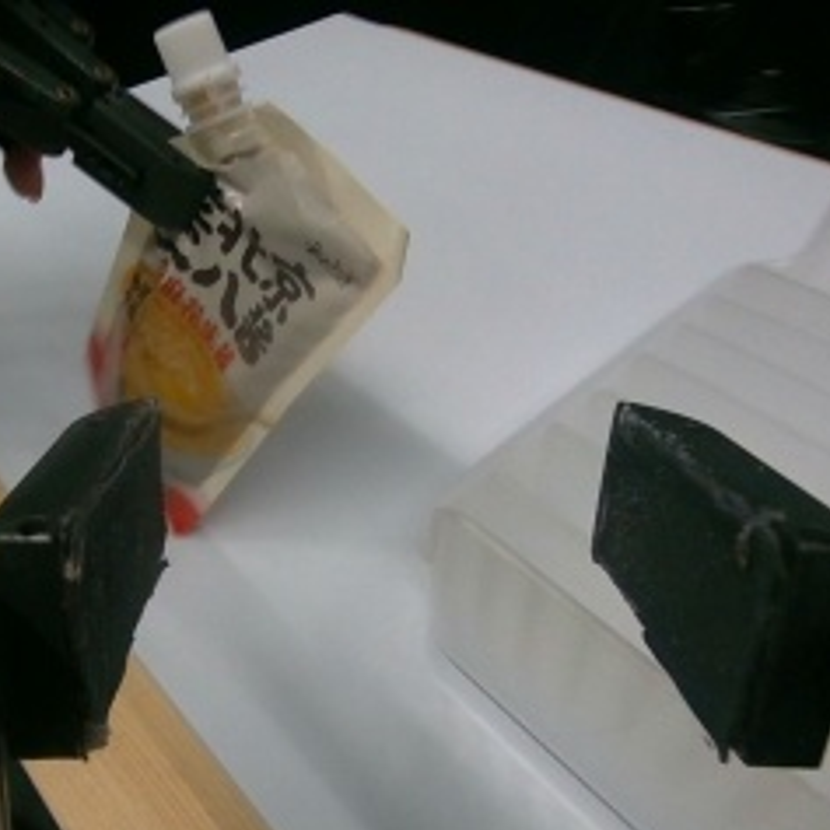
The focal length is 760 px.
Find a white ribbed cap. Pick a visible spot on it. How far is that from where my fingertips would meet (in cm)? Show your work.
Where the fingertips would meet: pixel (367, 464), depth: about 11.2 cm
White ribbed cap: pixel (190, 47), depth: about 20.6 cm
Ahead = object depth - fingertip depth = 20.6 - 11.2 = 9.4 cm
Right of the fingertips: about -4.0 cm
Down from the fingertips: about -10.8 cm
Straight-line distance = sqrt(ahead^2 + right^2 + down^2) = sqrt(9.4^2 + (-4.0)^2 + (-10.8)^2) = 14.9 cm
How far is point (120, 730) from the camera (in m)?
0.267
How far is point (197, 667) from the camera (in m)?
0.261
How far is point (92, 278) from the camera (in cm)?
43.1
